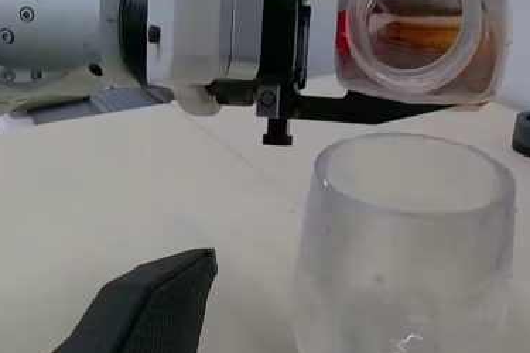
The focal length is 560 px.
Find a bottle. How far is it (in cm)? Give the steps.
Location: (421, 23)
Edge pixels: (338, 22), (509, 32)
Size in the image = √((509 − 338)² + (32 − 22)²) = 171 px
Physical size ≈ 5.3 cm
Depth = focal length × physical size ÷ size in the image = 560 × 5.3 ÷ 171 = 17.4 cm
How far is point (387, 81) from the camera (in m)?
0.173
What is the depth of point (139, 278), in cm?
8.1
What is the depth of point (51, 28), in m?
0.220
